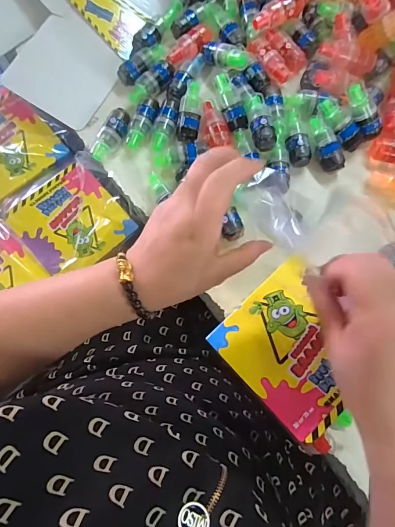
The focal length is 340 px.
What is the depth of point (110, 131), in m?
0.458
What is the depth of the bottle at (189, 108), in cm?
46.8
